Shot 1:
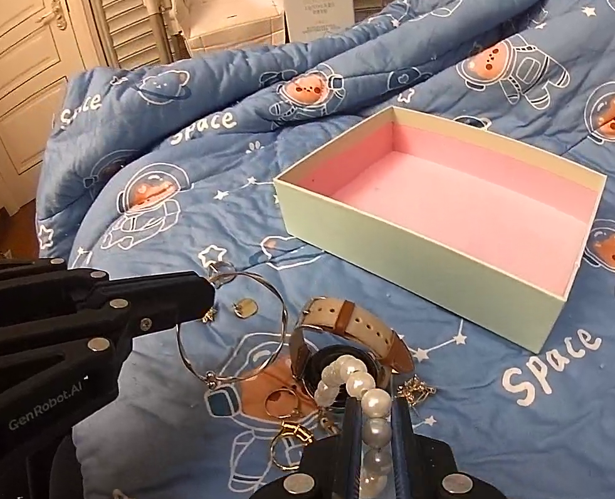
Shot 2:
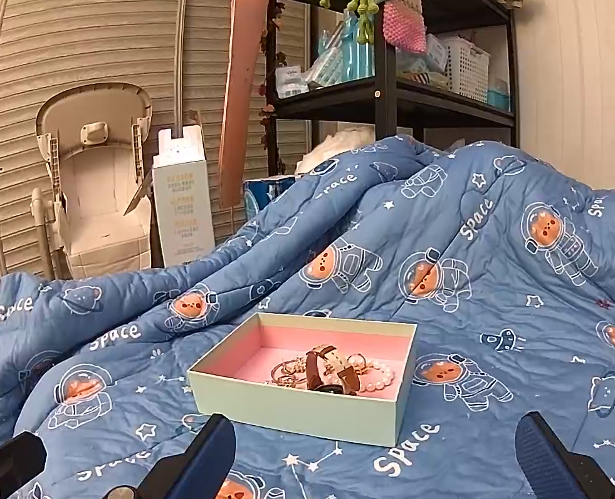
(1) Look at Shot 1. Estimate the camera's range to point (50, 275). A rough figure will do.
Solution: 5 inches
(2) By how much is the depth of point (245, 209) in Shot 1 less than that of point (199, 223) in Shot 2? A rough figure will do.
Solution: 18 inches
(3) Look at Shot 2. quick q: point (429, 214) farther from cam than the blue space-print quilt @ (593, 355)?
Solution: yes
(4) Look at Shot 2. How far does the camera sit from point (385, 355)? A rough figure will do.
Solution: 17 inches
